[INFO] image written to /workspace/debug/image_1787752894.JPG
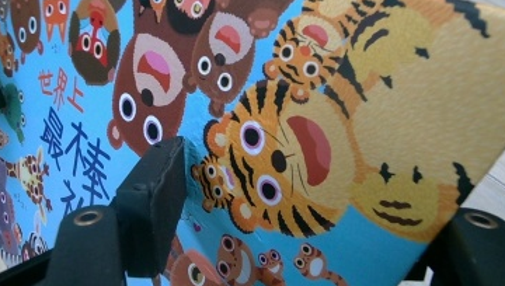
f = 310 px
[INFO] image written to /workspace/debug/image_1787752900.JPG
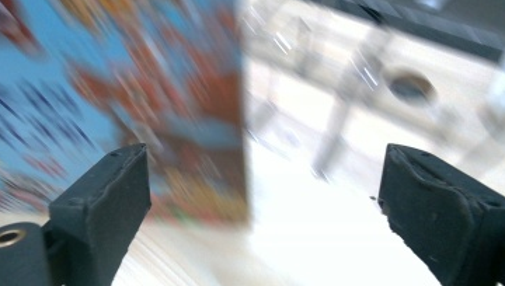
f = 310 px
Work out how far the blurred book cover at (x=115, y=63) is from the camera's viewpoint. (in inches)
5
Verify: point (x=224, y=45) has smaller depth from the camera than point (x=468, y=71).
yes
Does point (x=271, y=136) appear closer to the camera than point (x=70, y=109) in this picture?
no
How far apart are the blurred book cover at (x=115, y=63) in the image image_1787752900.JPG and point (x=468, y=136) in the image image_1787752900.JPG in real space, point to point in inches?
13
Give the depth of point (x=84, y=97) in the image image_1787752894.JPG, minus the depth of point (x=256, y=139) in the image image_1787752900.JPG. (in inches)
-6
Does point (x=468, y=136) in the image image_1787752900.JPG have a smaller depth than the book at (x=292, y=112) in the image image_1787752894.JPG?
no
